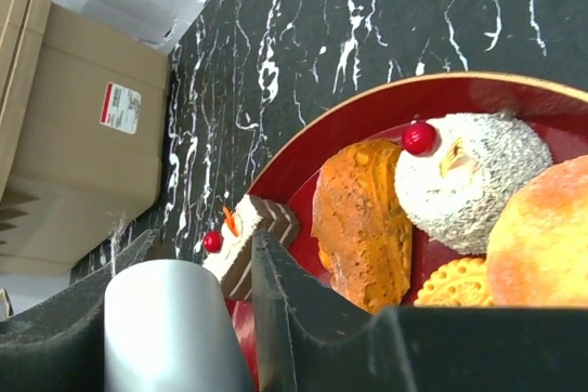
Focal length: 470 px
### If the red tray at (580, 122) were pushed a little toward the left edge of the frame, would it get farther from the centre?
No.

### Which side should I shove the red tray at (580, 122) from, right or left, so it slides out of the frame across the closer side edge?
Left.

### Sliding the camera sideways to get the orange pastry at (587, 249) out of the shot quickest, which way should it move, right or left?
Left.

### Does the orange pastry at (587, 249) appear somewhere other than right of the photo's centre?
No.

